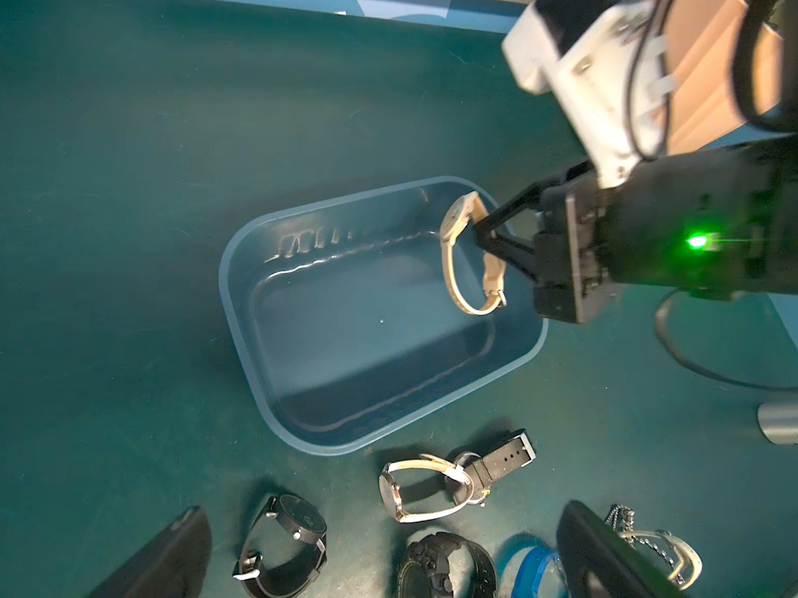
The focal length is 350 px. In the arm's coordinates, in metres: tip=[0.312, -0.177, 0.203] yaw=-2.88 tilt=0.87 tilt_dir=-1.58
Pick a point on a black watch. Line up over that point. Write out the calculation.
Black watch: at (284, 579)
Going straight down, the gripper lands at: (310, 463)
Offset right in the picture ≈ -0.014 m
Offset up in the picture ≈ -0.067 m
Picture right, in the arm's axes = (cos(yaw), sin(yaw)) = (cos(-2.88), sin(-2.88)) = (-0.966, -0.259)
Picture up, in the arm's axes = (-sin(yaw), cos(yaw)) = (0.259, -0.966)
Move = offset right * picture right + offset up * picture up = -0.014 * (-0.966, -0.259) + (-0.067) * (0.259, -0.966) = (-0.004, 0.068) m
New position = tip + move = (0.312, -0.177) + (-0.004, 0.068) = (0.308, -0.109) m
Distance to move = sqrt((-0.004)^2 + 0.068^2) = 0.068 m
Lined up to begin with (within 0.02 m)? 0.068 >= 0.02, so no
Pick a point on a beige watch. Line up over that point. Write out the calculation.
Beige watch: at (468, 210)
Going straight down, the gripper lands at: (310, 463)
Offset right in the picture ≈ 0.084 m
Offset up in the picture ≈ 0.152 m
Picture right, in the arm's axes = (cos(yaw), sin(yaw)) = (cos(-2.88), sin(-2.88)) = (-0.966, -0.259)
Picture up, in the arm's axes = (-sin(yaw), cos(yaw)) = (0.259, -0.966)
Move = offset right * picture right + offset up * picture up = 0.084 * (-0.966, -0.259) + 0.152 * (0.259, -0.966) = (-0.042, -0.169) m
New position = tip + move = (0.312, -0.177) + (-0.042, -0.169) = (0.270, -0.346) m
Distance to move = sqrt((-0.042)^2 + (-0.169)^2) = 0.174 m
Lined up to begin with (within 0.02 m)? 0.174 >= 0.02, so no
